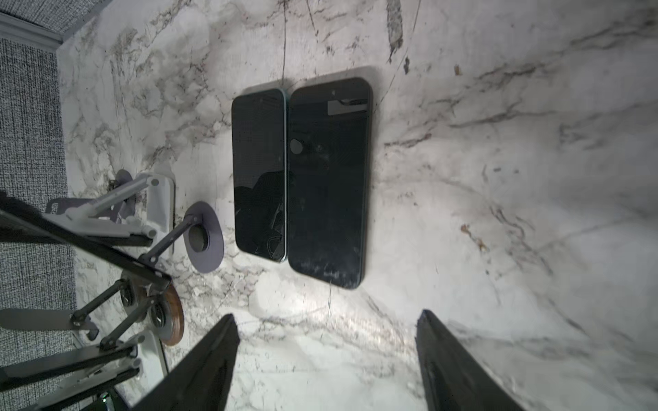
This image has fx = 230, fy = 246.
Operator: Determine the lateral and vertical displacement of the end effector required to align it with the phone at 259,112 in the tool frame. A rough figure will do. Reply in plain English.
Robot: For the TCP to aim directly at the phone at 259,112, the required in-plane correction is 5 centimeters to the left and 6 centimeters up.
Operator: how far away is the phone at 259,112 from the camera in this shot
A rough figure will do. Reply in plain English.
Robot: From the lens, the phone at 259,112 is about 21 centimeters away.
